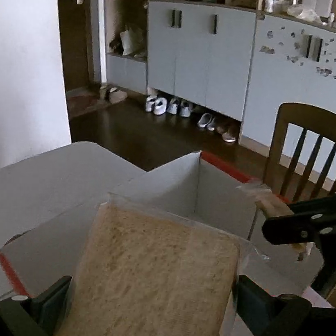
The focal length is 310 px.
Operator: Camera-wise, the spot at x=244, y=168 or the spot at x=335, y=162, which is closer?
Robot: The spot at x=335, y=162
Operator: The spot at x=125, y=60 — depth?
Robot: ~2.77m
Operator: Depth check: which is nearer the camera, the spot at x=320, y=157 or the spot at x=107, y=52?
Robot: The spot at x=320, y=157
